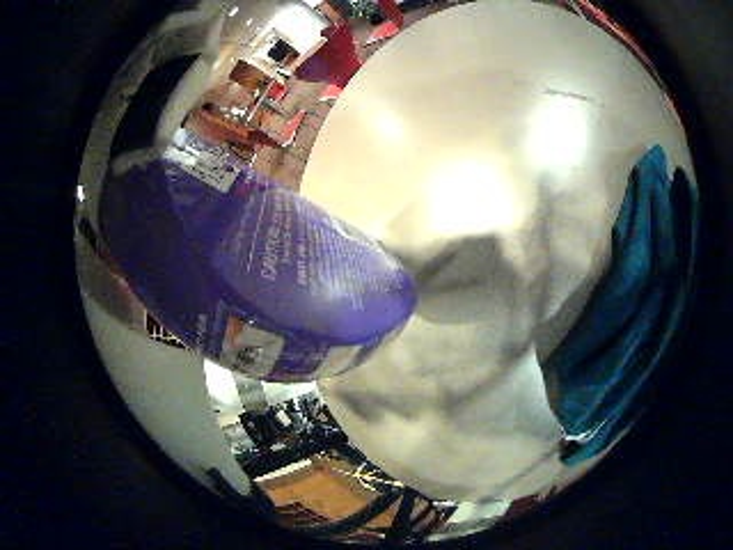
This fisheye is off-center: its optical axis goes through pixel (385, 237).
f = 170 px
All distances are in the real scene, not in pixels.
(1) So how far is the point at (523, 255) from the point at (379, 189)? Reply in plain English.
Solution: The straight-line distance between the point at (523, 255) and the point at (379, 189) is 144 millimeters.
(2) So how far is the point at (525, 308) from the point at (424, 83)? Reply in plain English.
Solution: The straight-line distance between the point at (525, 308) and the point at (424, 83) is 263 millimeters.
(3) So how far is the point at (470, 255) from the point at (312, 136)? Reply in plain English.
Solution: The straight-line distance between the point at (470, 255) and the point at (312, 136) is 2377 millimeters.
